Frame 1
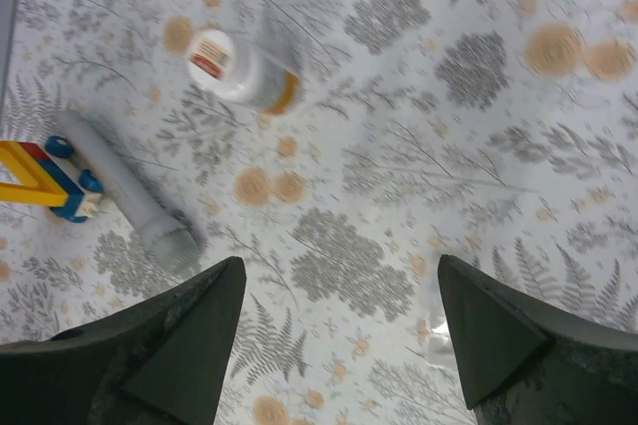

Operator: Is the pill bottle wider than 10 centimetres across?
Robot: No
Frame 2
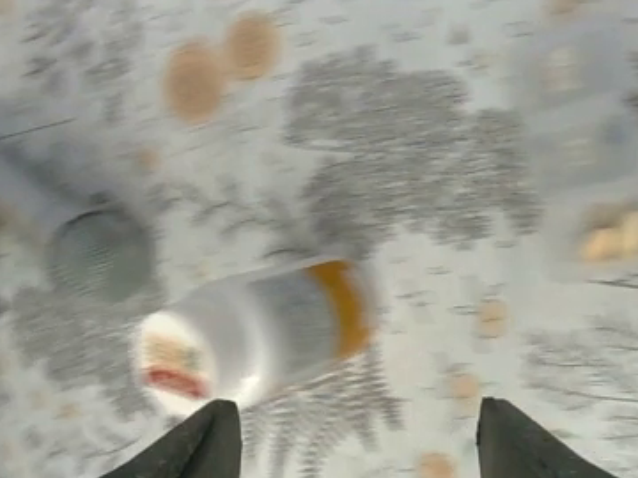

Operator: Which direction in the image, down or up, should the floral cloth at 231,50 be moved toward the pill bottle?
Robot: Down
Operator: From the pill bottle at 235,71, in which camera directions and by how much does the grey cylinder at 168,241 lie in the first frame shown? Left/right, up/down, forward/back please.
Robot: Left: 9.5 centimetres, down: 12.7 centimetres, forward: 10.3 centimetres
